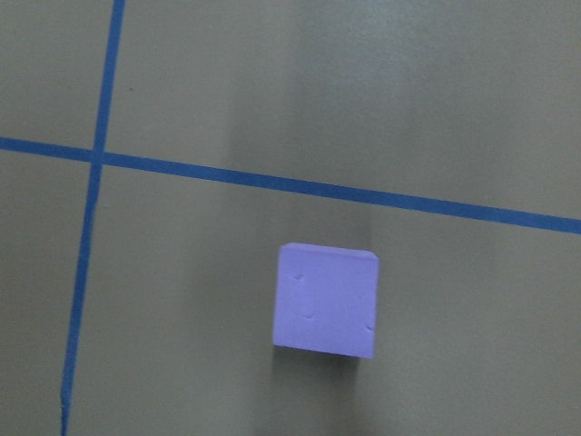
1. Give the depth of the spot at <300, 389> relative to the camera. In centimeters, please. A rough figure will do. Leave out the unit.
32
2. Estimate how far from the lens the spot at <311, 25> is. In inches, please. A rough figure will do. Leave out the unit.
13
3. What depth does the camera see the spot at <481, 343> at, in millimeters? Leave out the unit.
304
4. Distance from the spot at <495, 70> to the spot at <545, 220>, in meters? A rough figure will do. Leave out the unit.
0.11
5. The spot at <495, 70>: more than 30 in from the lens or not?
No
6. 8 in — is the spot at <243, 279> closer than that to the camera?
No
